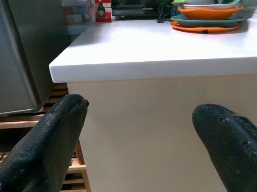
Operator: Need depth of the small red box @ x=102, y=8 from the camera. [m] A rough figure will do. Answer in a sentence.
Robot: The range from the camera to the small red box @ x=102, y=8 is 0.84 meters.
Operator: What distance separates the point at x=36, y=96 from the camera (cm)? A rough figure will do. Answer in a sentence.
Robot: In this image, the depth of the point at x=36, y=96 is roughly 40 centimeters.
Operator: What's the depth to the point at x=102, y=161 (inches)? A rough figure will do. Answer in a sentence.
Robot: The estimated depth of the point at x=102, y=161 from the camera is 19 inches.
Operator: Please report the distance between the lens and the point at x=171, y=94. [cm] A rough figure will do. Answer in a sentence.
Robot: From the viewpoint of this photo, the point at x=171, y=94 is 37 centimeters away.
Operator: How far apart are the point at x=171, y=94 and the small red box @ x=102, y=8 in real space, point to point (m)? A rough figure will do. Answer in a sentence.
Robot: The small red box @ x=102, y=8 lies at a distance from the point at x=171, y=94 of about 0.67 meters.
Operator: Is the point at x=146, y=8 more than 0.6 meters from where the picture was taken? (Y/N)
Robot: Y
